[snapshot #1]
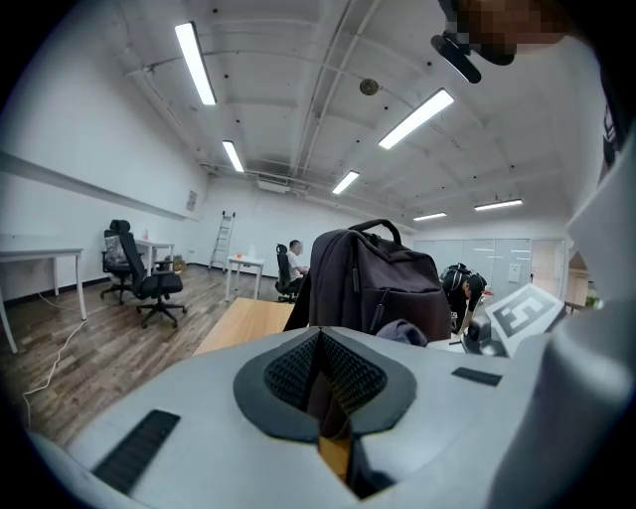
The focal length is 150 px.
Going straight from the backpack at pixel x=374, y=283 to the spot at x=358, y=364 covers 0.14 m.
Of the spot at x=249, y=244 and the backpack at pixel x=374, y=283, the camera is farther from the spot at x=249, y=244.
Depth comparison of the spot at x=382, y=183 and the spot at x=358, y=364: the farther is the spot at x=382, y=183.
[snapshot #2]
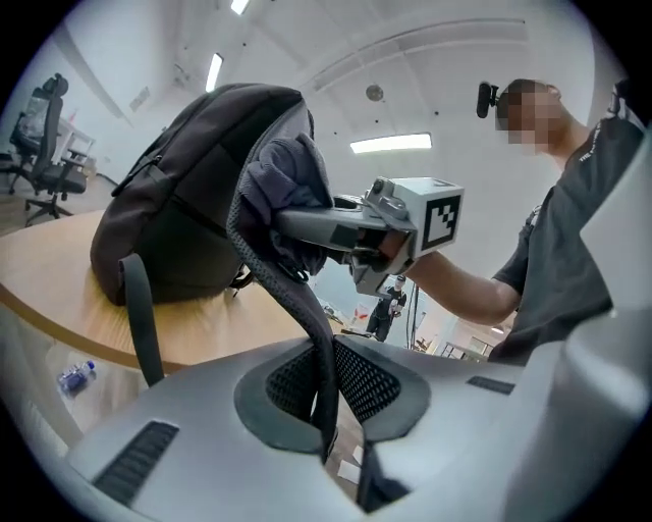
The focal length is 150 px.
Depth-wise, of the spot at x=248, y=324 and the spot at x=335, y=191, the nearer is the spot at x=248, y=324.
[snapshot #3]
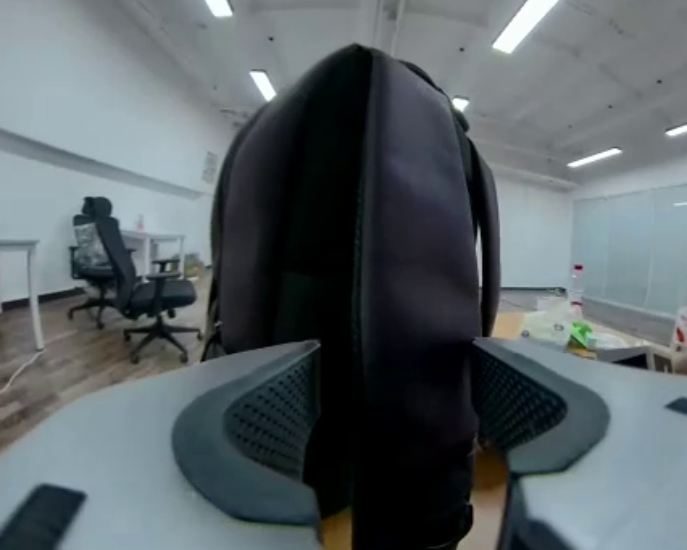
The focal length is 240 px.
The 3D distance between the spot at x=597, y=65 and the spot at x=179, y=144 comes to 6.42 m.
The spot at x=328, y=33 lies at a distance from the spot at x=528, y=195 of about 5.17 m.
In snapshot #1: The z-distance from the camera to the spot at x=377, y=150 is 3.00 m.
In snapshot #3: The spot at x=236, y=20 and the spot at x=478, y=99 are 3.95 m apart.
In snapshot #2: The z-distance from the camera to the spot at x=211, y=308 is 0.27 m.
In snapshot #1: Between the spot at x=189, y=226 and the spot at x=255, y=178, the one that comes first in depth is the spot at x=189, y=226.
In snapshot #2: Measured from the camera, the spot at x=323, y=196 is 0.14 m away.
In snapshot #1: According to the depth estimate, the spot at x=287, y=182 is 4.17 m from the camera.
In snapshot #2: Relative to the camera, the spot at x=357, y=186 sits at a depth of 4.38 m.
